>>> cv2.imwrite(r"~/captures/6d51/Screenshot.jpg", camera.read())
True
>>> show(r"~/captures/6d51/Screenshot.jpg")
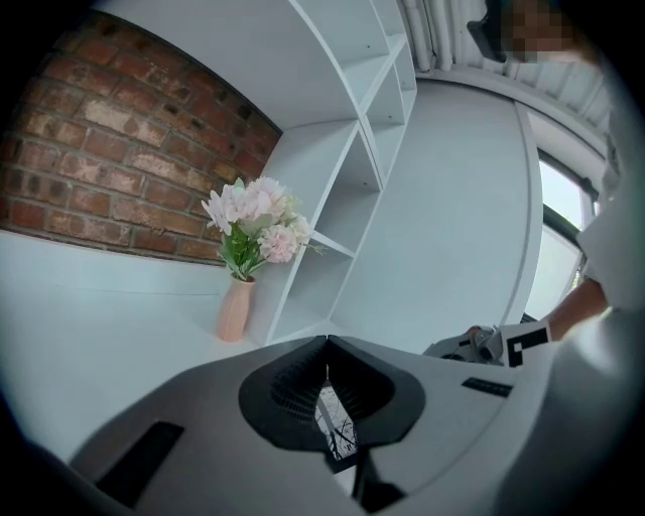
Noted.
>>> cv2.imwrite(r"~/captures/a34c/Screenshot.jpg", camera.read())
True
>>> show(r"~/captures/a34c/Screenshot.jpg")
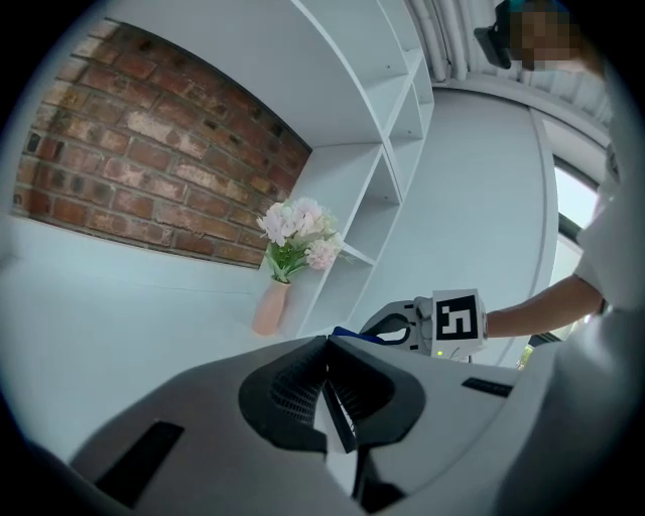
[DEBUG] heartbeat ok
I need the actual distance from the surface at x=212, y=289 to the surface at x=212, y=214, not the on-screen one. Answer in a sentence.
distance from the surface at x=212, y=289 to the surface at x=212, y=214 is roughly 20.9 centimetres
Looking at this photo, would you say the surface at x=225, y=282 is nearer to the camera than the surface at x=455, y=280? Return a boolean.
true
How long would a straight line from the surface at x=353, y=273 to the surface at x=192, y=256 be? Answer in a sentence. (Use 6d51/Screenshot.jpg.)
As the crow flies, the surface at x=353, y=273 to the surface at x=192, y=256 is 51.5 centimetres.
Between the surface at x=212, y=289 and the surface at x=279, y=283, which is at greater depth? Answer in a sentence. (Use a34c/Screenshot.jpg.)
Of the surface at x=212, y=289 and the surface at x=279, y=283, the camera is farther from the surface at x=212, y=289.
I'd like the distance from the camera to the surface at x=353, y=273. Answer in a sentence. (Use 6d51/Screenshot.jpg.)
The surface at x=353, y=273 sits 53.8 centimetres from the camera.
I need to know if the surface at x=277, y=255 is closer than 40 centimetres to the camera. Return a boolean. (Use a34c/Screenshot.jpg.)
true
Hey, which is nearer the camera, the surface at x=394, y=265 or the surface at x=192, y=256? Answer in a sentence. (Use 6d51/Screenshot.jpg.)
Of the two, the surface at x=394, y=265 and the surface at x=192, y=256, the one nearest the camera is the surface at x=192, y=256.
